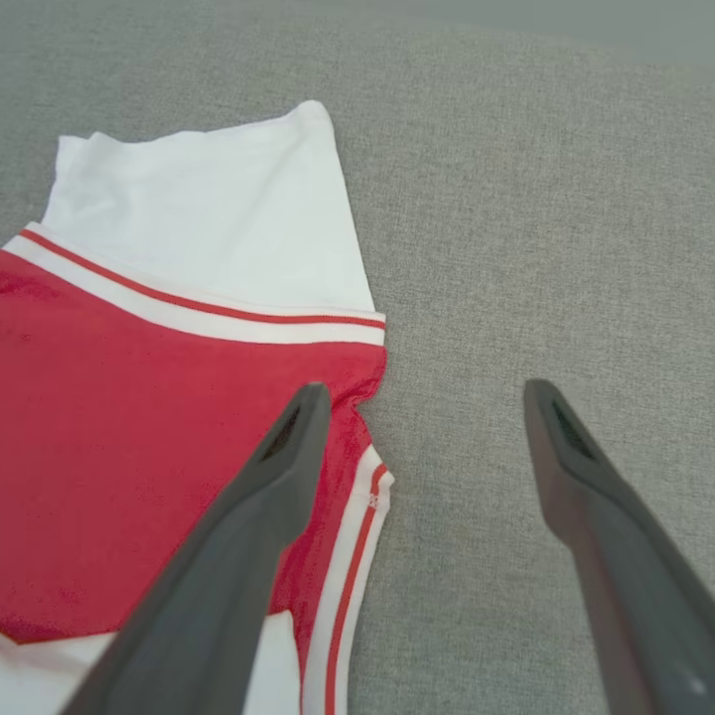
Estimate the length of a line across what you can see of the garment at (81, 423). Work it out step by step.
Real size ≈ 21.7 cm
Endpoints: (81, 140), (81, 636)
Apparent size = 636 − 140 = 496 px
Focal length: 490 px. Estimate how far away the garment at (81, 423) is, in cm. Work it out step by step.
Distance = focal length × real size / apparent size = 490 × 21.7 / 496 = 21.4 cm
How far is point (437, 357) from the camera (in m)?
0.214
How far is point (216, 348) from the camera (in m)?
0.207
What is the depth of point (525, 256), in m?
0.231
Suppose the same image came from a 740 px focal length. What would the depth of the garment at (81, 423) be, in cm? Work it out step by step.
Distance = focal length × real size / apparent size = 740 × 21.7 / 496 = 32.4 cm
